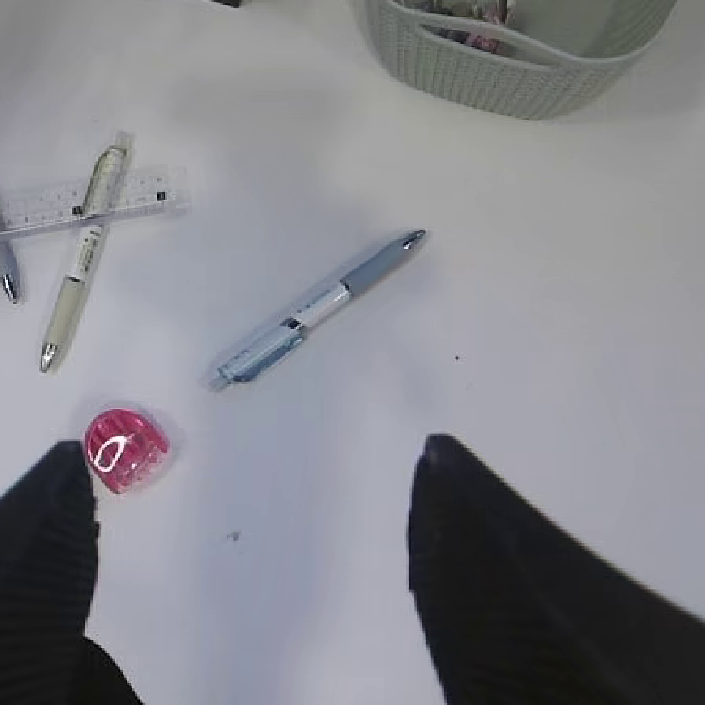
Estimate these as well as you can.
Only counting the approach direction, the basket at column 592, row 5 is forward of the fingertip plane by 38 cm.
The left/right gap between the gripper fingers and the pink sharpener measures 6 cm to the left.
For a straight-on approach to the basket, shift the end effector 21 cm to the right and 4 cm up.
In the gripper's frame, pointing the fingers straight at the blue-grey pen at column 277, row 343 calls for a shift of 2 cm to the right and 12 cm down.
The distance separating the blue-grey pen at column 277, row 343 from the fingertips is 30 cm.
